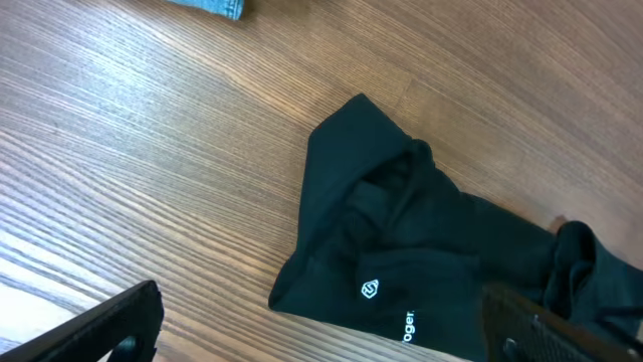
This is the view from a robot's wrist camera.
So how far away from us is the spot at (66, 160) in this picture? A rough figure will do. 27 centimetres.
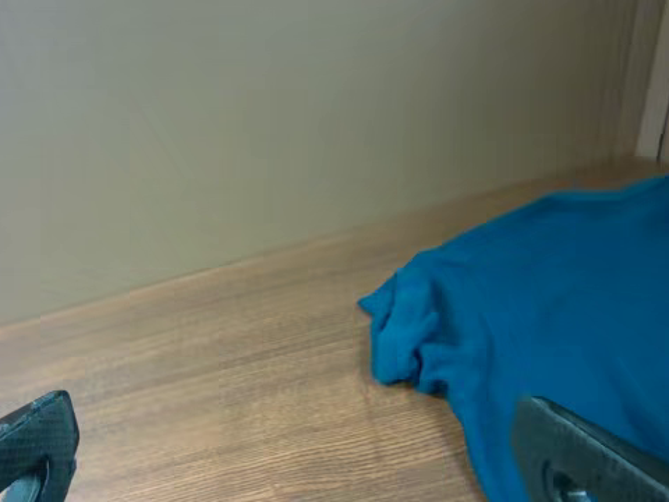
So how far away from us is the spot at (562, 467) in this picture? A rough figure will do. 8 centimetres.
